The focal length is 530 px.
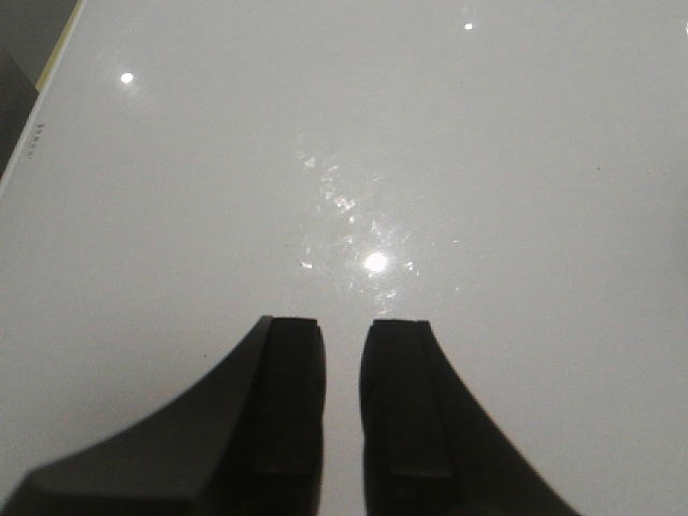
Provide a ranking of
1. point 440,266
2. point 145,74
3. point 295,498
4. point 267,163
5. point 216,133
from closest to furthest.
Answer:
point 295,498 < point 440,266 < point 267,163 < point 216,133 < point 145,74

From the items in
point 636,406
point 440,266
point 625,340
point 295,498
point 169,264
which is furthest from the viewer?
point 169,264

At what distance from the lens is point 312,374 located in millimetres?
96

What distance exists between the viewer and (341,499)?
290mm

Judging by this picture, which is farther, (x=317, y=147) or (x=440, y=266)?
(x=317, y=147)

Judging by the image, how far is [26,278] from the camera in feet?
1.329

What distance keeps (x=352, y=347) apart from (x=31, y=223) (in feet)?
0.958

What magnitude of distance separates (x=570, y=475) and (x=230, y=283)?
24.1 centimetres

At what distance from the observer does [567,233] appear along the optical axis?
1.182 feet

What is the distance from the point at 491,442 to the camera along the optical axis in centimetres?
7.7

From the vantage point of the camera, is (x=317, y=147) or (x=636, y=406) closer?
(x=636, y=406)

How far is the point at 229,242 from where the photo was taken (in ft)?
1.303

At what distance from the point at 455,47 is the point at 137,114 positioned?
0.299 metres

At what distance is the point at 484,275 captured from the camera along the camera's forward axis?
35.1 cm

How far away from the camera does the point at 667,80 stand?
0.422 m

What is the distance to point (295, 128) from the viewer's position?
454 mm

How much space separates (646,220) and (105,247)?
1.285 feet

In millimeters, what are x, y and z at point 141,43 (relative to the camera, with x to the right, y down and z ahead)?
(-212, -199, 555)

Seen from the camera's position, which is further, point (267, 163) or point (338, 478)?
point (267, 163)

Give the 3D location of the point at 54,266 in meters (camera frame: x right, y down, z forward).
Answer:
(-0.223, 0.024, 0.409)

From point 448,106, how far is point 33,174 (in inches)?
14.40

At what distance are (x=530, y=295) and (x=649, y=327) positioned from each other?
6.9 centimetres

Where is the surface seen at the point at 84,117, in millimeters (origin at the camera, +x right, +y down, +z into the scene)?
(-246, -110, 501)
